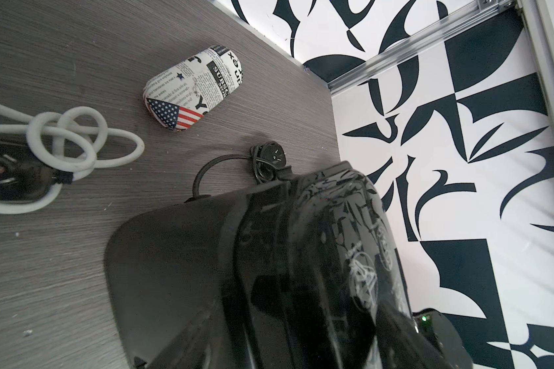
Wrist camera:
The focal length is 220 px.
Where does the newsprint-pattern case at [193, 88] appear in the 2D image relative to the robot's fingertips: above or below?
above

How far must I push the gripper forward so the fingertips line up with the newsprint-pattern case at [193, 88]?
about 0.24 m

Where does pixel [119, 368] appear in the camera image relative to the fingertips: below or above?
below

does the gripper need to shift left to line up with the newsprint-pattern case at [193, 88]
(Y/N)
Y

